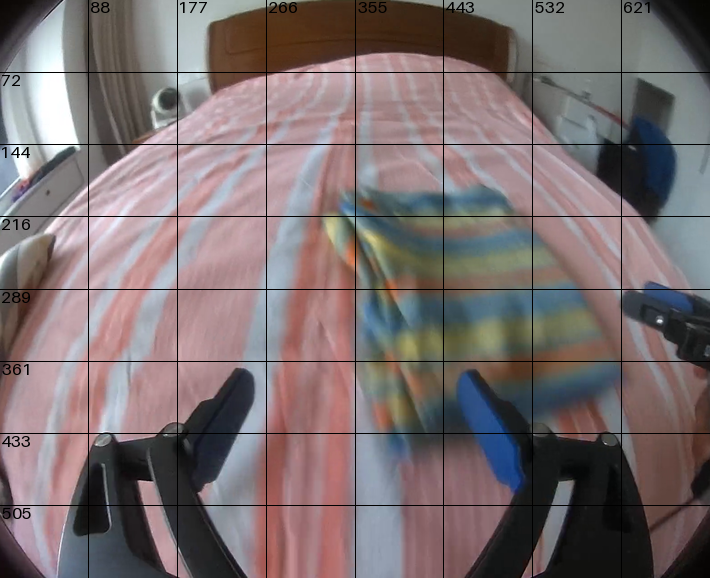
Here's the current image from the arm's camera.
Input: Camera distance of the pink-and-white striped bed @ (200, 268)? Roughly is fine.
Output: Somewhere near 21 cm.
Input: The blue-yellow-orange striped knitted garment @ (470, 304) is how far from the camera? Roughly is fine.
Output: Depth: 19 cm.
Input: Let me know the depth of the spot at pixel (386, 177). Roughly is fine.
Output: About 33 cm.
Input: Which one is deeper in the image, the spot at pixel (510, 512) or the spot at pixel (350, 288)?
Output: I'd go with the spot at pixel (350, 288).
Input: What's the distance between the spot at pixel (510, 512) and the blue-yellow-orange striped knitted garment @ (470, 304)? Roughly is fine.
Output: ~16 cm
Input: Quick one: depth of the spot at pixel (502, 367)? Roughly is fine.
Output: About 15 cm from the camera.
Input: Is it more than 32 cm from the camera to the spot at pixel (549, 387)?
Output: no
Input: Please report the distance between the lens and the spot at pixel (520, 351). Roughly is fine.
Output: The camera is 16 cm from the spot at pixel (520, 351).
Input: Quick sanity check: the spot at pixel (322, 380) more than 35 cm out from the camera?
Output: no
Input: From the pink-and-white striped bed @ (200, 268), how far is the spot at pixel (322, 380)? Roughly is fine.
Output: About 14 cm.
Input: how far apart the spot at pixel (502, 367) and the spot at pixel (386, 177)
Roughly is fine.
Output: ~26 cm
